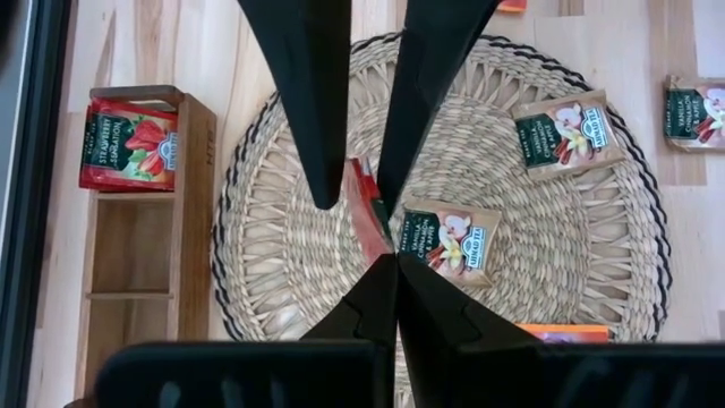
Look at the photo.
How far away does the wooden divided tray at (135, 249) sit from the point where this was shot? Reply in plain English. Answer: The z-distance from the camera to the wooden divided tray at (135, 249) is 318 mm.
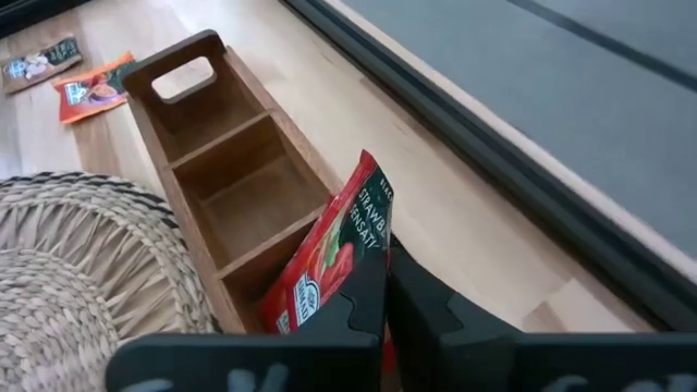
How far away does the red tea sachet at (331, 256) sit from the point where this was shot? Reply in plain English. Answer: The z-distance from the camera to the red tea sachet at (331, 256) is 133 mm.
